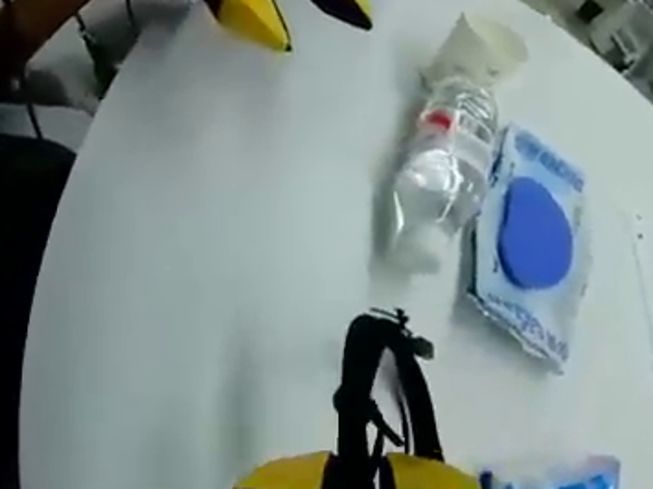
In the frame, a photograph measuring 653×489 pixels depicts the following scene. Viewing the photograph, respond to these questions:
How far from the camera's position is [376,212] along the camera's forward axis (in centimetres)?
28.9

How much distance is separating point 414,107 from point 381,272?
0.613 ft

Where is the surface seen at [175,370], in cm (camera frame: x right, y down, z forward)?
(-8.5, 6.8, 19.7)

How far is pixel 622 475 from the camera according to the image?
28.5cm

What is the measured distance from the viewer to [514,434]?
25.6 centimetres

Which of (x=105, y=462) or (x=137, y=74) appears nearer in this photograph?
(x=105, y=462)

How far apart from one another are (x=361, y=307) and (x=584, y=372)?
25.6 cm

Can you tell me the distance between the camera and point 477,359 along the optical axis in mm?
270

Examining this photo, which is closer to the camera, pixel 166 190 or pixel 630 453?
pixel 166 190

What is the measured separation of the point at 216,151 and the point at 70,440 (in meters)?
0.207

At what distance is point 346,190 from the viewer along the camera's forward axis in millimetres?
288

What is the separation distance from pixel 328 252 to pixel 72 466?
0.690 ft

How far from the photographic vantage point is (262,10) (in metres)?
0.192

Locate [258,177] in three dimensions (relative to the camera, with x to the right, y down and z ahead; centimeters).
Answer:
(-4.7, -4.7, 26.5)

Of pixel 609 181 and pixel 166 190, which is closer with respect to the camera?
pixel 166 190

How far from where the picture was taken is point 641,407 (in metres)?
0.337

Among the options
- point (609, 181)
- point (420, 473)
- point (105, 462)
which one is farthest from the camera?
point (609, 181)

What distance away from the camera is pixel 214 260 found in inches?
9.09

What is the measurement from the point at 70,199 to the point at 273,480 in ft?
0.712

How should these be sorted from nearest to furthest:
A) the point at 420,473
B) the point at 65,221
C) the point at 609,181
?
the point at 420,473 < the point at 65,221 < the point at 609,181

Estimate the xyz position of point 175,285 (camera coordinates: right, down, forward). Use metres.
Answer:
(-0.089, 0.023, 0.216)

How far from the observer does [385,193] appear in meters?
0.300

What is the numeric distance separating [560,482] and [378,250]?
26.7 centimetres
